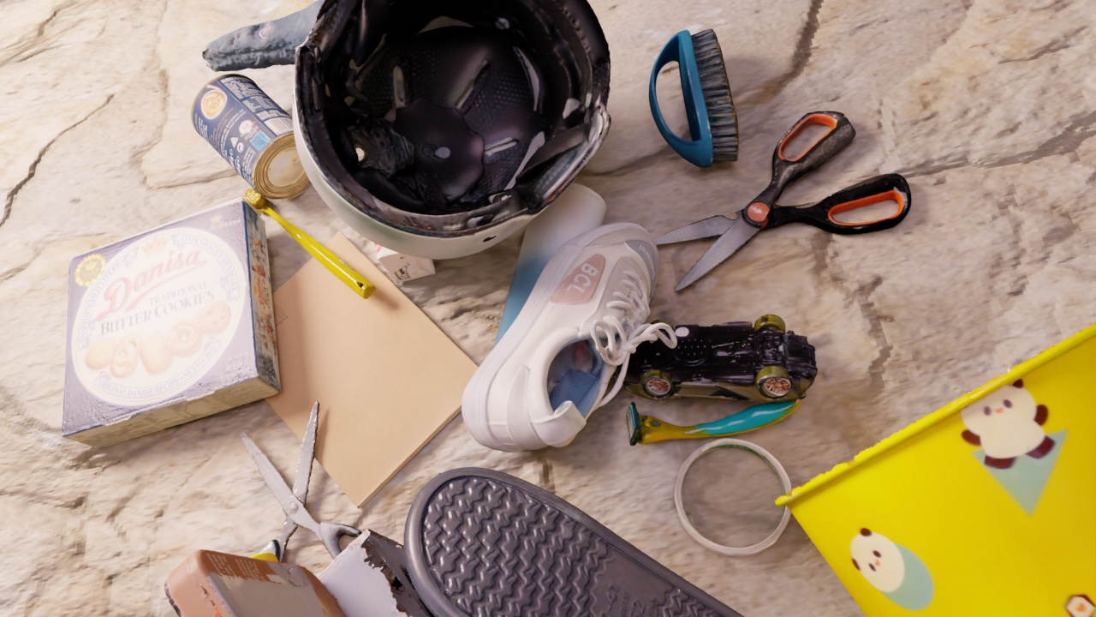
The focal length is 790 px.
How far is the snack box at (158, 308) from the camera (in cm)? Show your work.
Opposite edges: (256, 212), (64, 436)
Real size across the view ≈ 26.1 cm
Size in pixels = √((256 − 64)² + (436 − 212)²) = 295 px
Depth = focal length × real size / size in pixels = 790 × 26.1 / 295 = 69.9 cm
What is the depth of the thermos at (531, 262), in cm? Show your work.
Opposite edges: (607, 210), (495, 338)
Real size across the view ≈ 14.0 cm
Size in pixels = √((607 − 495)² + (338 − 210)²) = 170 px
Depth = focal length × real size / size in pixels = 790 × 14.0 / 170 = 65.1 cm
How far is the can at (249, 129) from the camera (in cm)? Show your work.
Opposite edges: (204, 85), (306, 188)
Real size across the view ≈ 13.9 cm
Size in pixels = √((306 − 204)² + (188 − 85)²) = 145 px
Depth = focal length × real size / size in pixels = 790 × 13.9 / 145 = 75.7 cm
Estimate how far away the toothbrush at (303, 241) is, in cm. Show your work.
Opposite edges: (245, 191), (372, 294)
Real size across the view ≈ 15.0 cm
Size in pixels = √((372 − 245)² + (294 − 191)²) = 164 px
Depth = focal length × real size / size in pixels = 790 × 15.0 / 164 = 72.3 cm
